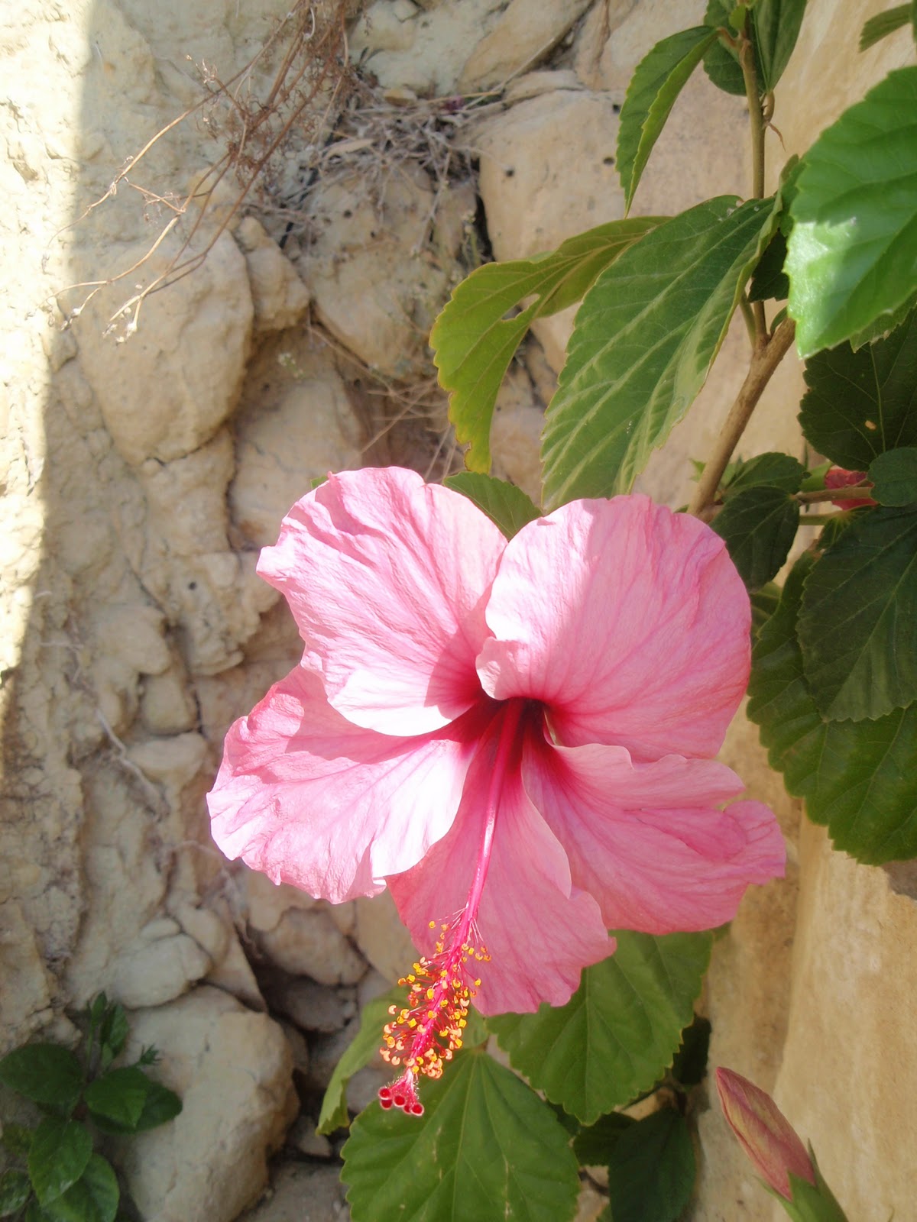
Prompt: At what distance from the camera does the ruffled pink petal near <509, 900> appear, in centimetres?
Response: Somewhere near 26.9 centimetres.

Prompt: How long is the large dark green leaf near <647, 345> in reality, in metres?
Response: 0.081 metres or so.

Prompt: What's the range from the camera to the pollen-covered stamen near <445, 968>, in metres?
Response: It's 0.259 metres away.

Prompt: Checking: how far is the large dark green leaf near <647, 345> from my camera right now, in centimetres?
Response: Close to 26.1 centimetres.

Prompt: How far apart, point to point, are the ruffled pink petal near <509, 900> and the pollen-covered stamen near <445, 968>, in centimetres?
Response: Around 2.2 centimetres.

